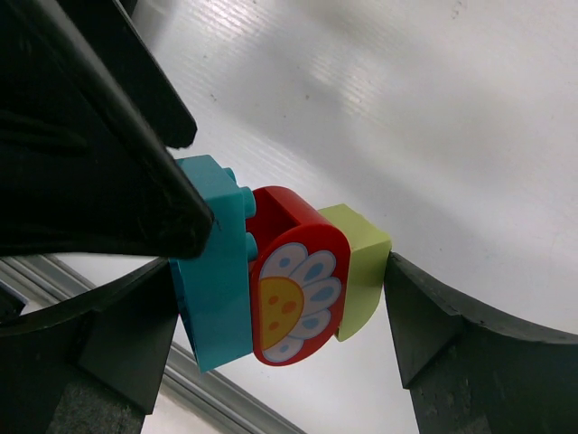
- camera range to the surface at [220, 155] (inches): 12
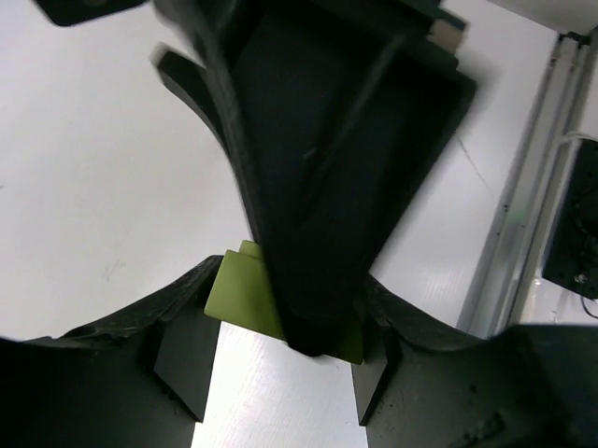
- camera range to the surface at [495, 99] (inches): 19
